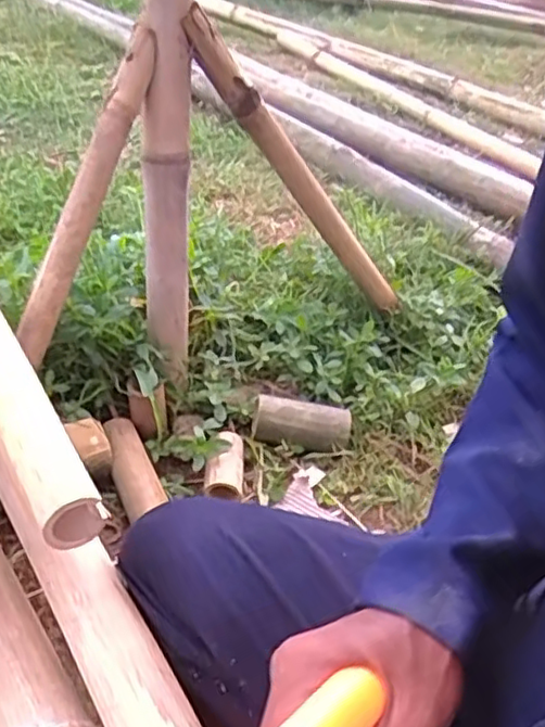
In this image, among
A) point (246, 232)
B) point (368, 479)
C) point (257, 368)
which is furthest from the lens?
point (246, 232)

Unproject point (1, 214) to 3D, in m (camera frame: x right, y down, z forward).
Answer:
(-0.472, -0.260, 1.231)

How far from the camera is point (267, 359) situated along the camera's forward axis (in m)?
1.057

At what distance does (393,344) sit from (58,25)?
65.44 inches

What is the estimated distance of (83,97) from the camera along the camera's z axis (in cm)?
178.9

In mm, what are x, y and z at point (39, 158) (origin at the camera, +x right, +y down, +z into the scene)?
(-486, -427, 1473)

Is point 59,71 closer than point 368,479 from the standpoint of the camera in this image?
No

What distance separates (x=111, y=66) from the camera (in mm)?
2011

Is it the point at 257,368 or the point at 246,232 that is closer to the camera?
the point at 257,368

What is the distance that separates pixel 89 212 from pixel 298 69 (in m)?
1.684

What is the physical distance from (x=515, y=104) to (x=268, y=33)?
0.934m

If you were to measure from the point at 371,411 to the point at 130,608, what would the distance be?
0.555 m

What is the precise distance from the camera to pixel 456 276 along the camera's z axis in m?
1.307

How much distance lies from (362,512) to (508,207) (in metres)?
0.931

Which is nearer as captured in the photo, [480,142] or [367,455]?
[367,455]

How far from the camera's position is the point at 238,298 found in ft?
3.612

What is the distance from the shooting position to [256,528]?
0.535m

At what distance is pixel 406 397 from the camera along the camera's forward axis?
103.4 cm

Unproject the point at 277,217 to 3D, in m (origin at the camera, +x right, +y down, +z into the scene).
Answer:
(0.010, -0.297, 1.425)

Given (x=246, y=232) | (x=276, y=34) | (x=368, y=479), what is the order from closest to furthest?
(x=368, y=479)
(x=246, y=232)
(x=276, y=34)

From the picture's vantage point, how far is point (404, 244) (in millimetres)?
1360

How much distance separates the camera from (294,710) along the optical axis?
0.997 feet

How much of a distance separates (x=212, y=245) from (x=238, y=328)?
0.169 m
